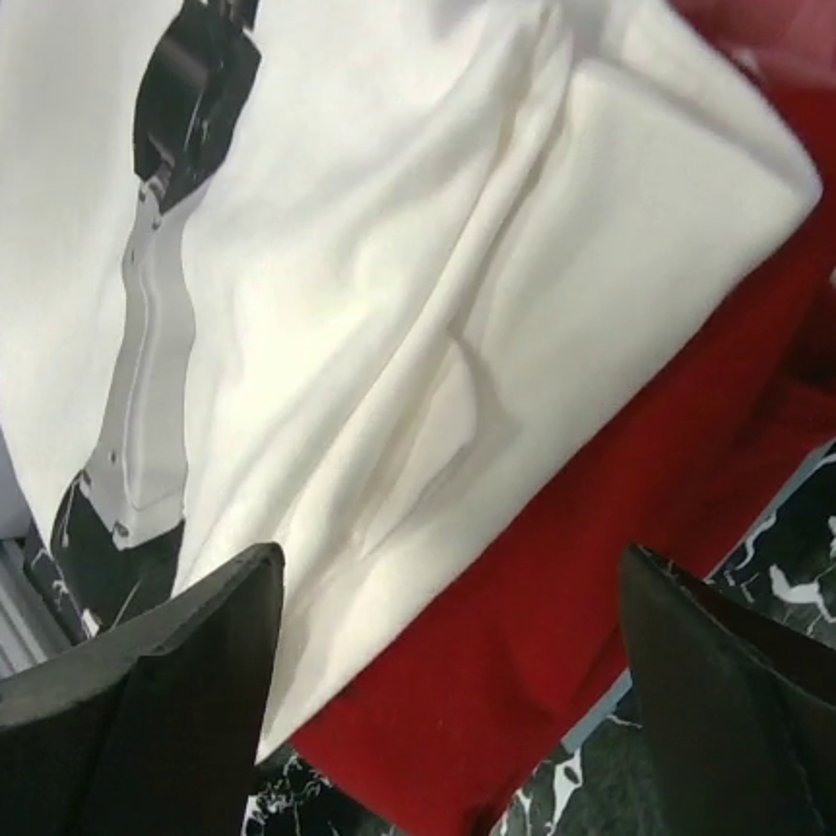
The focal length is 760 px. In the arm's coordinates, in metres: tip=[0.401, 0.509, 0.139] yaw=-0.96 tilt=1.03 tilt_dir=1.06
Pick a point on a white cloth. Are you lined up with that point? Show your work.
White cloth: pixel (485, 200)
Spot straight below the gripper: (458, 559)
Gap right in the image ≈ 0.018 m
Gap up in the image ≈ 0.063 m
Image right, in the arm's axes = (cos(yaw), sin(yaw)) = (cos(-0.96), sin(-0.96)) = (0.574, -0.819)
Image up, in the arm's axes = (-sin(yaw), cos(yaw)) = (0.819, 0.574)
Move = gap right × image right + gap up × image up = 0.018 × (0.574, -0.819) + 0.063 × (0.819, 0.574) = (0.062, 0.021) m
Goal = tip + move = (0.401, 0.509) + (0.062, 0.021) = (0.463, 0.530) m
Distance to move = √(0.062² + 0.021²) = 0.065 m
Lined up (within 0.02 m)? 0.065 ≥ 0.02, so no
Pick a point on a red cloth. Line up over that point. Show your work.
Red cloth: pixel (452, 716)
Spot straight below the gripper: (458, 559)
Gap right in the image ≈ -0.025 m
Gap up in the image ≈ -0.044 m
Image right, in the arm's axes = (cos(yaw), sin(yaw)) = (cos(-0.96), sin(-0.96)) = (0.574, -0.819)
Image up, in the arm's axes = (-sin(yaw), cos(yaw)) = (0.819, 0.574)
Move = gap right × image right + gap up × image up = -0.025 × (0.574, -0.819) + (-0.044) × (0.819, 0.574) = (-0.050, -0.005) m
Goal = tip + move = (0.401, 0.509) + (-0.050, -0.005) = (0.351, 0.504) m
Distance to move = √((-0.050)² + (-0.005)²) = 0.050 m
Already lined up (within 0.02 m)? 0.050 ≥ 0.02, so no
